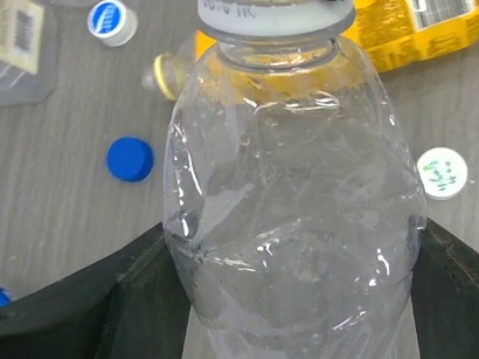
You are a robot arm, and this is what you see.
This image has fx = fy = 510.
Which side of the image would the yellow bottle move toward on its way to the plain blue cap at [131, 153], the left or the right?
left
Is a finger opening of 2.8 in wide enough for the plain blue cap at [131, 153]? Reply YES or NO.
YES
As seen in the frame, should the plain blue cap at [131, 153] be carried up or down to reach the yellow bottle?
up
